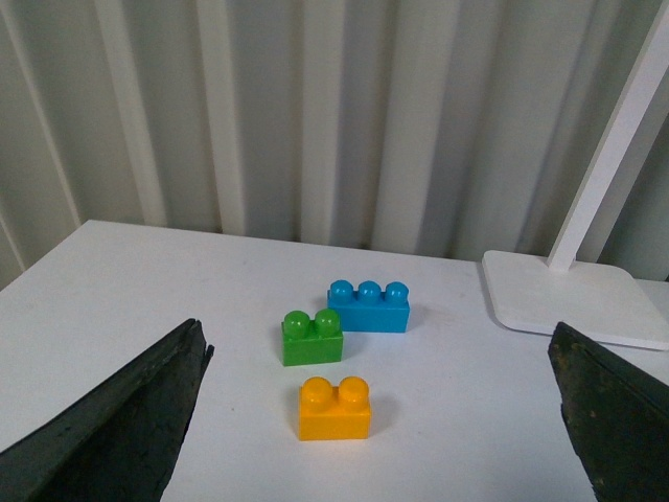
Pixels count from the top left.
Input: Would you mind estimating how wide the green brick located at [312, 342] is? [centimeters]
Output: About 6 cm across.
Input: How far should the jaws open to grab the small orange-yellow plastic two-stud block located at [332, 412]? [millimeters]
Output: Probably around 63 mm.
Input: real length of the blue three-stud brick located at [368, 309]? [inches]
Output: Roughly 4 in.
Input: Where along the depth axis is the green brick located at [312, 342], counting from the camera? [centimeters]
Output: The green brick located at [312, 342] sits about 44 cm away.
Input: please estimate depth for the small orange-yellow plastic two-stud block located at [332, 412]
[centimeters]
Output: Roughly 36 cm.
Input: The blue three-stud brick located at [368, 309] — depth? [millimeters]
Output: 484 mm from the camera.
